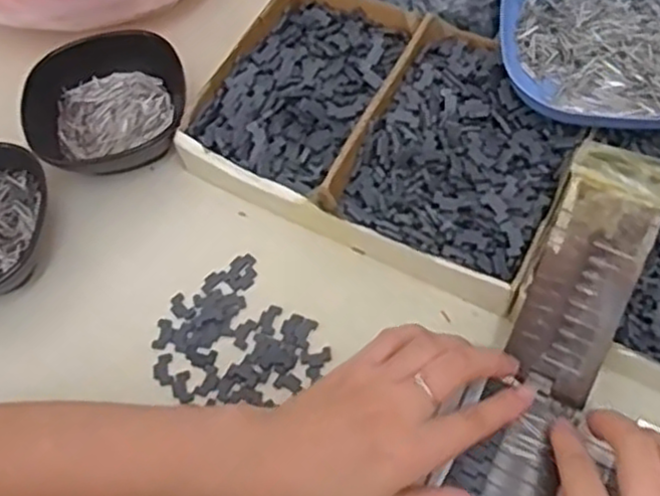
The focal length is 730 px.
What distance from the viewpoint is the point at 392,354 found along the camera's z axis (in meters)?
0.384

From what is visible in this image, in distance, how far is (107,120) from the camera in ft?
1.663

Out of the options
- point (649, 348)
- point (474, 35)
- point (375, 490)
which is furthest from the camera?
point (474, 35)

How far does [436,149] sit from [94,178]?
0.233m

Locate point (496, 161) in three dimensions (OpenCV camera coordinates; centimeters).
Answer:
(10.4, -5.4, 44.5)

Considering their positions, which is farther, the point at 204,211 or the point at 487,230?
the point at 204,211

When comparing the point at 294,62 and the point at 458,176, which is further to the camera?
the point at 294,62

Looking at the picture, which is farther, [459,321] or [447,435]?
[459,321]

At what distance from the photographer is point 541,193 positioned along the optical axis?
1.424 ft

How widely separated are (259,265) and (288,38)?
171mm

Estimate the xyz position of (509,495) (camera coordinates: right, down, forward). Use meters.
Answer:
(0.091, 0.124, 0.382)

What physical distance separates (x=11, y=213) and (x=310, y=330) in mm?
204

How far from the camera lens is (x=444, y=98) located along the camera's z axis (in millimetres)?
460

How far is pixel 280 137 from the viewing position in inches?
18.95

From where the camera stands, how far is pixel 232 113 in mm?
484

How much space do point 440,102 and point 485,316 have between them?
0.451ft

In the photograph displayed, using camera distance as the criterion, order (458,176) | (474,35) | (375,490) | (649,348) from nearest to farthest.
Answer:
(375,490), (649,348), (458,176), (474,35)

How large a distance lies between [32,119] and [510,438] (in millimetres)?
365

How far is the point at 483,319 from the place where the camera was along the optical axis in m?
0.442

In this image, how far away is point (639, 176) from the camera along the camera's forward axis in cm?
37.7

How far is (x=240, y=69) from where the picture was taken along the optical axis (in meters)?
0.495

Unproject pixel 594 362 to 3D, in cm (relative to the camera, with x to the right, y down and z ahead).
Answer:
(13.9, 5.9, 38.8)

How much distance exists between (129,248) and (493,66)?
10.61 inches
